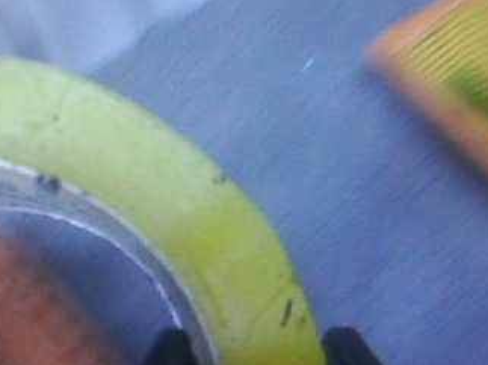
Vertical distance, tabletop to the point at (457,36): 5.6 centimeters.
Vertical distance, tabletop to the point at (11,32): 6.2 centimeters.
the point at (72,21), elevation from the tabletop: 4.6 centimeters.
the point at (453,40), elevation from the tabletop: 5.6 centimeters.
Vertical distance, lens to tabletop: 35.6 centimeters.
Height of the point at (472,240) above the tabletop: 0.0 centimeters.
